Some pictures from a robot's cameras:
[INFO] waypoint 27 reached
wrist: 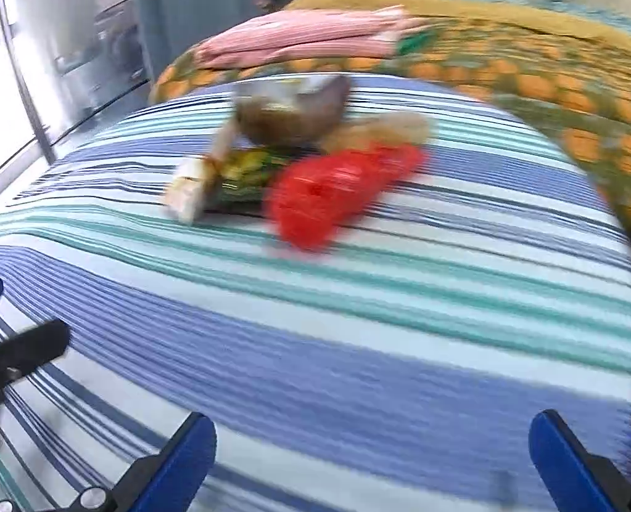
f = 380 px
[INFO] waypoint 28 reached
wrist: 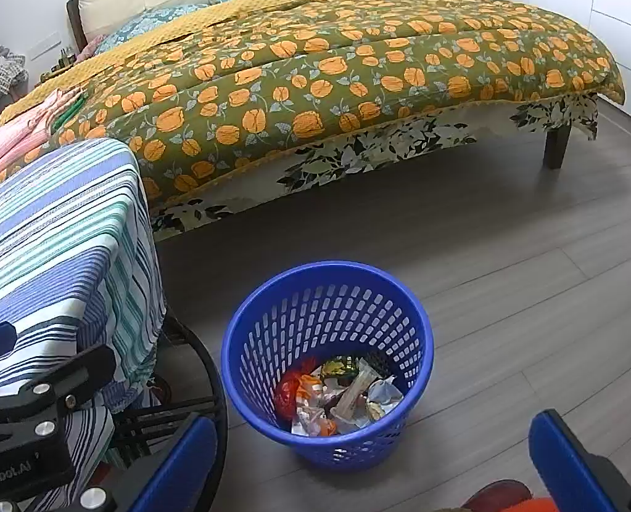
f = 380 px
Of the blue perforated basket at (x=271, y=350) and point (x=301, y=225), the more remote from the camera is point (x=301, y=225).
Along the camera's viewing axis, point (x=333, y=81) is 62.3 centimeters out.
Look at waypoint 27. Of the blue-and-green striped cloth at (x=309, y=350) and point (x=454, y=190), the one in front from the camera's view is the blue-and-green striped cloth at (x=309, y=350).
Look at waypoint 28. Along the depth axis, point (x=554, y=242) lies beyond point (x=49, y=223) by 45.8 centimeters.
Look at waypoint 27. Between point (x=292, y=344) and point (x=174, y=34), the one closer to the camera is point (x=292, y=344).
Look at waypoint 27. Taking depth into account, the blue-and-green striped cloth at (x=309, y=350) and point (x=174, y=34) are 186.0 centimeters apart.
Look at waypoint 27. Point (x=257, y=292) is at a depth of 19.0 centimeters.
